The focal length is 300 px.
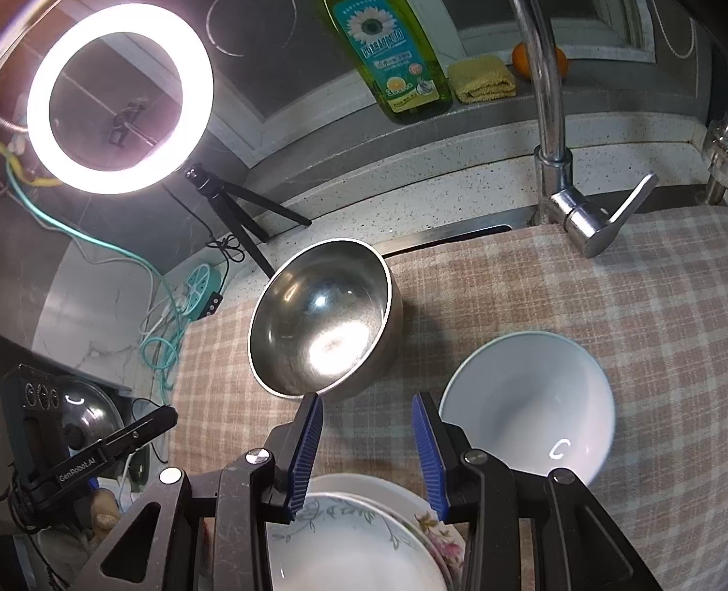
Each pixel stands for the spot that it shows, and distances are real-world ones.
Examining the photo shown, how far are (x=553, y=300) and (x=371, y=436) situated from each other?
0.194m

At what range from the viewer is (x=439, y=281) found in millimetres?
276

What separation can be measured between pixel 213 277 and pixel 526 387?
1.788ft

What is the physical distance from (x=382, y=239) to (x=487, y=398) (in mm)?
255

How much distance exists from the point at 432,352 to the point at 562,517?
7.97 inches

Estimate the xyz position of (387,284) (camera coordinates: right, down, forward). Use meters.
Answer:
(0.018, -0.008, 0.219)

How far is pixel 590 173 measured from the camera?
0.896 ft

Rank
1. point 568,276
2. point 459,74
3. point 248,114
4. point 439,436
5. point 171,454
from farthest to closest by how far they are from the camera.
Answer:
1. point 248,114
2. point 171,454
3. point 459,74
4. point 568,276
5. point 439,436

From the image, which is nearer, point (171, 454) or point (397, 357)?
point (397, 357)

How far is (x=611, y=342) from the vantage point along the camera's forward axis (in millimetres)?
174

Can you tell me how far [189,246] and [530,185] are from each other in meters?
0.612

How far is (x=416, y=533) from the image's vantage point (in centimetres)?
14.6

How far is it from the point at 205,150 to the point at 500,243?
0.482m

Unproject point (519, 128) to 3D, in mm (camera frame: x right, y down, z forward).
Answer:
(193, -216, 298)

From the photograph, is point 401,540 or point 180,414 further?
point 180,414

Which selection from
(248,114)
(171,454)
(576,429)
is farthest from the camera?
(248,114)

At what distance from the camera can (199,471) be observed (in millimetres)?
320

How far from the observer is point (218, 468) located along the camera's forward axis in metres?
0.306

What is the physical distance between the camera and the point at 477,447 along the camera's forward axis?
0.556 feet

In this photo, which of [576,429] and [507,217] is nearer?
[576,429]

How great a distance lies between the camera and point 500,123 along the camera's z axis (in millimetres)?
306

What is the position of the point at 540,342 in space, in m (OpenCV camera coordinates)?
(0.107, 0.027, 0.157)

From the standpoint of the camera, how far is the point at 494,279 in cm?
24.9
